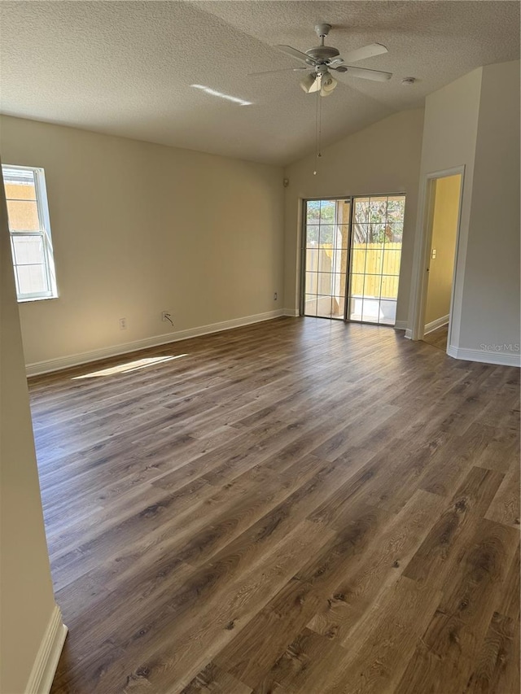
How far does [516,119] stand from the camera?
471 cm

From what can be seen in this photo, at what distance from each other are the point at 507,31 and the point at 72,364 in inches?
211

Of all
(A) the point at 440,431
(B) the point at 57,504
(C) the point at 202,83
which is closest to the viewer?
(B) the point at 57,504

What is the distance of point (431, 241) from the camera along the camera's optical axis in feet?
20.4

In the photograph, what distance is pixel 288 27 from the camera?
386 cm

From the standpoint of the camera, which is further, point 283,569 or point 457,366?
point 457,366

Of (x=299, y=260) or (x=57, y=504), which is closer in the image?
(x=57, y=504)

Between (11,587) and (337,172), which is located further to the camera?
(337,172)

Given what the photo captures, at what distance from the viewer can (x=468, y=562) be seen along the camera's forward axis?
209 cm

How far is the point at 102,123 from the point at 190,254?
2.04 metres

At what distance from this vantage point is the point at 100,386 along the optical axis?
459cm

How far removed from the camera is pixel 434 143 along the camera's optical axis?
5762 millimetres

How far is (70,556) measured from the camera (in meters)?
2.16

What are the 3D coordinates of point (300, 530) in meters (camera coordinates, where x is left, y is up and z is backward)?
(-0.20, -0.93, -2.33)

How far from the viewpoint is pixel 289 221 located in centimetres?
818

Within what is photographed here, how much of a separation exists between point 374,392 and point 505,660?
2789 mm

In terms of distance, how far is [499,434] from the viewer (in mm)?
3426

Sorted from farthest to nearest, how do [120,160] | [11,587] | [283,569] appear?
[120,160] → [283,569] → [11,587]

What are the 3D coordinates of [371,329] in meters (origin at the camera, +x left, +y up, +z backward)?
(-1.73, 0.27, -7.17)

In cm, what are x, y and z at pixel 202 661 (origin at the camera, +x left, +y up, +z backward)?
(20, -111, -161)

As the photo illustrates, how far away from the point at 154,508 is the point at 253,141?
5.54 m

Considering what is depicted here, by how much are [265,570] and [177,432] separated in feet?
5.40

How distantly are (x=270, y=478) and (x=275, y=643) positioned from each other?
1171 mm
